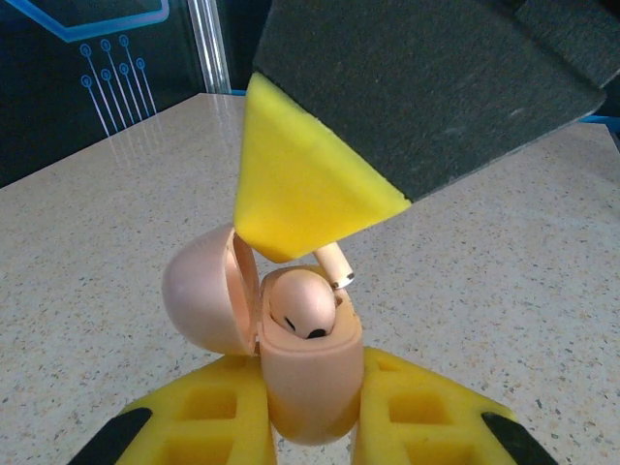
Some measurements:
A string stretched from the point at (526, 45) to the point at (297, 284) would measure 5 centimeters.
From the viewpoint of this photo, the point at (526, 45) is 5 centimeters away.
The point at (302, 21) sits 6 centimeters from the camera.
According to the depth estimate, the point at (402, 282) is 30 centimeters from the camera.
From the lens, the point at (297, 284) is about 7 centimeters away.
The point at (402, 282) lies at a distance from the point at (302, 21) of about 26 centimeters.
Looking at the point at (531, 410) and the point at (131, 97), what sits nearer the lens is the point at (531, 410).
